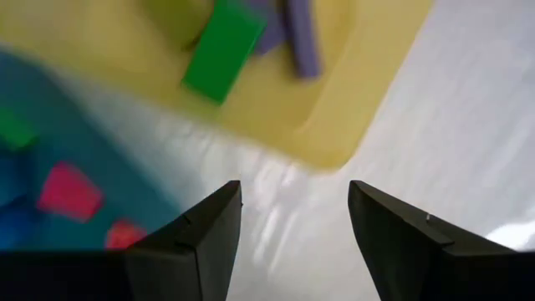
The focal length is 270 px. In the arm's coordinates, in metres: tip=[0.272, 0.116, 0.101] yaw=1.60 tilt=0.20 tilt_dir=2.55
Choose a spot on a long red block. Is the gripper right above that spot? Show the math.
Long red block: pixel (71, 196)
Where the gripper would land: (264, 148)
Error right in the image ≈ -0.129 m
Error up in the image ≈ -0.022 m
Image right, in the arm's axes = (cos(yaw), sin(yaw)) = (cos(1.60), sin(1.60)) = (-0.029, 1.000)
Image up, in the arm's axes = (-sin(yaw), cos(yaw)) = (-1.000, -0.029)
Move = error right × image right + error up × image up = -0.129 × (-0.029, 1.000) + (-0.022) × (-1.000, -0.029) = (0.026, -0.128) m
Goal = tip + move = (0.272, 0.116) + (0.026, -0.128) = (0.298, -0.012) m
Distance to move = √(0.026² + (-0.128)²) = 0.131 m
Lined up (within 0.02 m)? 0.131 ≥ 0.02, so no
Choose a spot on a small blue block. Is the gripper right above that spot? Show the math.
Small blue block: pixel (13, 185)
Where the gripper would land: (264, 148)
Error right in the image ≈ -0.168 m
Error up in the image ≈ -0.016 m
Image right, in the arm's axes = (cos(yaw), sin(yaw)) = (cos(1.60), sin(1.60)) = (-0.029, 1.000)
Image up, in the arm's axes = (-sin(yaw), cos(yaw)) = (-1.000, -0.029)
Move = error right × image right + error up × image up = -0.168 × (-0.029, 1.000) + (-0.016) × (-1.000, -0.029) = (0.021, -0.168) m
Goal = tip + move = (0.272, 0.116) + (0.021, -0.168) = (0.293, -0.052) m
Distance to move = √(0.021² + (-0.168)²) = 0.169 m
Lined up (within 0.02 m)? 0.169 ≥ 0.02, so no
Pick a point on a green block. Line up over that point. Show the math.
Green block: pixel (232, 32)
Where the gripper would land: (264, 148)
Error right in the image ≈ -0.024 m
Error up in the image ≈ 0.080 m
Image right, in the arm's axes = (cos(yaw), sin(yaw)) = (cos(1.60), sin(1.60)) = (-0.029, 1.000)
Image up, in the arm's axes = (-sin(yaw), cos(yaw)) = (-1.000, -0.029)
Move = error right × image right + error up × image up = -0.024 × (-0.029, 1.000) + 0.080 × (-1.000, -0.029) = (-0.079, -0.026) m
Goal = tip + move = (0.272, 0.116) + (-0.079, -0.026) = (0.193, 0.090) m
Distance to move = √((-0.079)² + (-0.026)²) = 0.083 m
Lined up before moving (within 0.02 m)? 0.083 ≥ 0.02, so no
